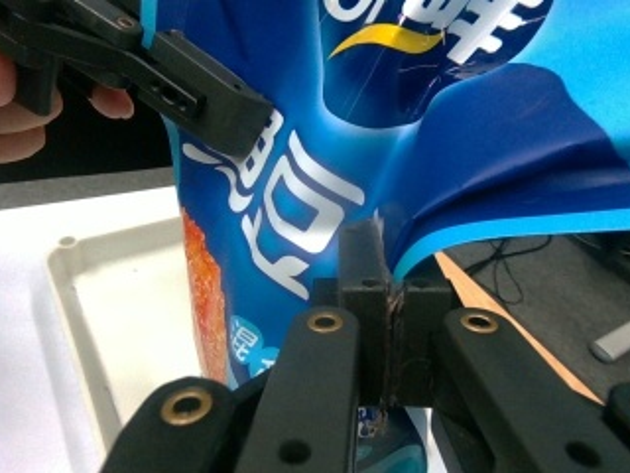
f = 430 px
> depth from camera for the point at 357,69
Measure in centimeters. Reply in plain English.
11.6 centimetres from the camera.
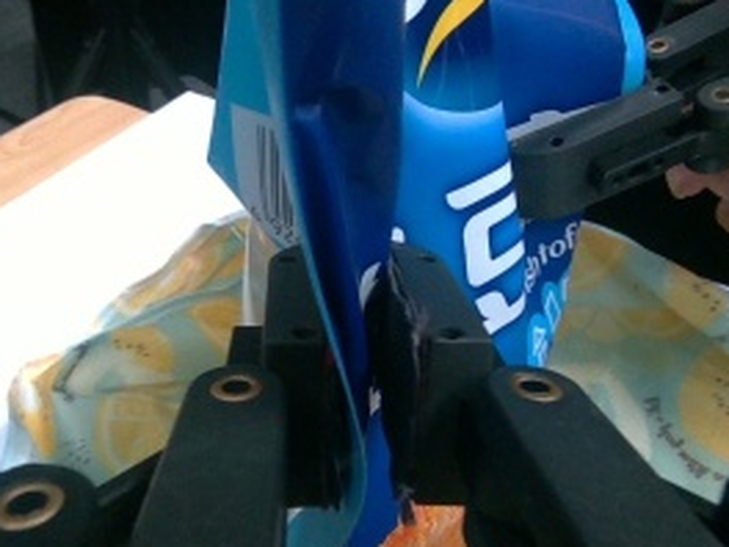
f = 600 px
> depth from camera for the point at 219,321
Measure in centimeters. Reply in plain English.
23.3 centimetres from the camera.
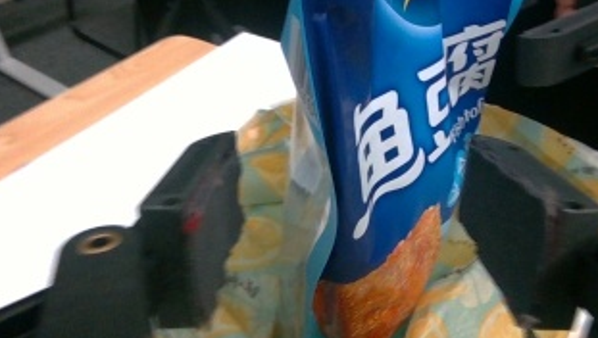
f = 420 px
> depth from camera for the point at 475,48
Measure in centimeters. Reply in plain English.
17.2 centimetres from the camera.
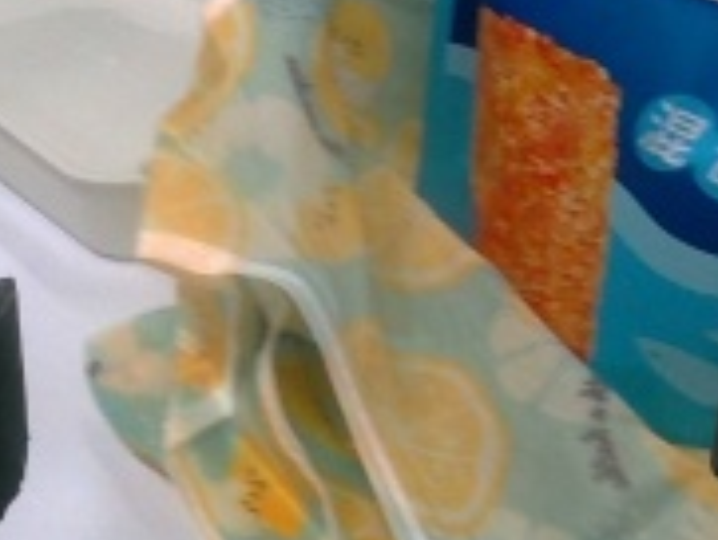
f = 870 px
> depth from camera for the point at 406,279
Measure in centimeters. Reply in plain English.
22.5 centimetres from the camera.
